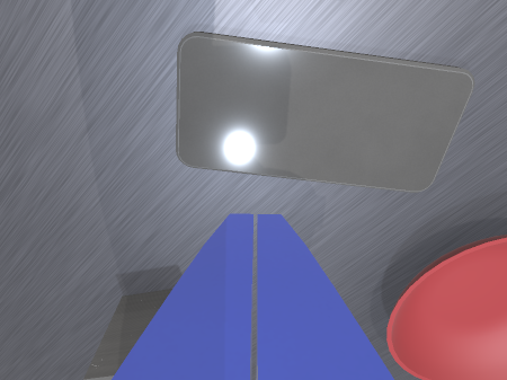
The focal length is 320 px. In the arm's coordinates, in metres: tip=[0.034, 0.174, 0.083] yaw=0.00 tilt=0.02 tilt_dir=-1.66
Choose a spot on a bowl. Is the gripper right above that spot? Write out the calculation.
Bowl: pixel (474, 312)
Spot straight below the gripper: (256, 116)
Gap right in the picture ≈ 0.156 m
Gap up in the picture ≈ -0.143 m
Picture right, in the arm's axes = (cos(yaw), sin(yaw)) = (cos(0.00), sin(0.00)) = (1.000, 0.000)
Picture up, in the arm's axes = (-sin(yaw), cos(yaw)) = (0.000, 1.000)
Move = gap right × picture right + gap up × picture up = 0.156 × (1.000, 0.000) + (-0.143) × (0.000, 1.000) = (0.156, -0.143) m
Goal = tip + move = (0.034, 0.174) + (0.156, -0.143) = (0.190, 0.031) m
Length of the move = √(0.156² + (-0.143)²) = 0.212 m
Lined up (within 0.02 m)? 0.212 ≥ 0.02, so no
